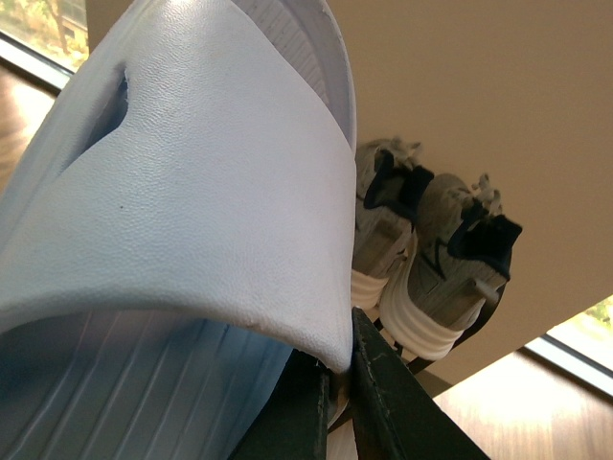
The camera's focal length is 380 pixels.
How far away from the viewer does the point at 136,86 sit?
I'd estimate 79 millimetres.
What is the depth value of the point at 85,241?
Roughly 60 millimetres from the viewpoint.
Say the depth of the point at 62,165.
Its depth is about 79 millimetres.
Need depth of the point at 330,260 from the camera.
Looks like 85 millimetres.
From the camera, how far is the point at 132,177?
It's roughly 66 millimetres from the lens.
